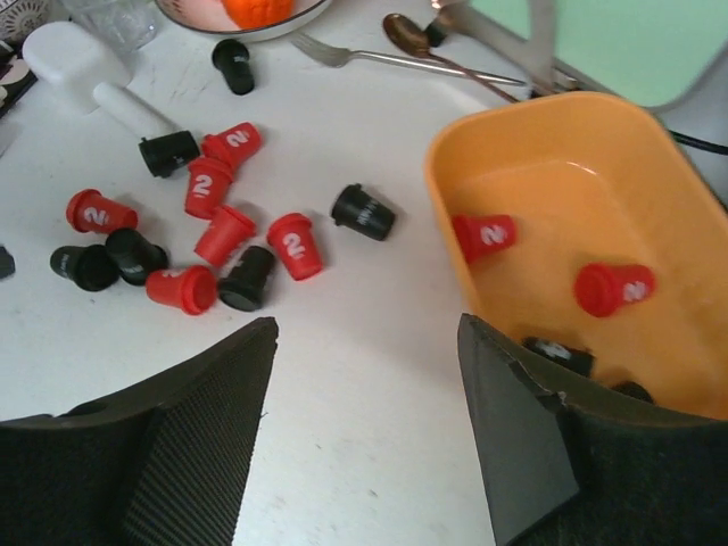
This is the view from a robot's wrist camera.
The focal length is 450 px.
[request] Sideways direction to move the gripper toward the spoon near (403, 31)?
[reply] right
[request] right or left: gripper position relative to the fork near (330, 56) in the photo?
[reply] right
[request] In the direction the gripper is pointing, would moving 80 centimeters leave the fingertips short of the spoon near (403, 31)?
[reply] nope
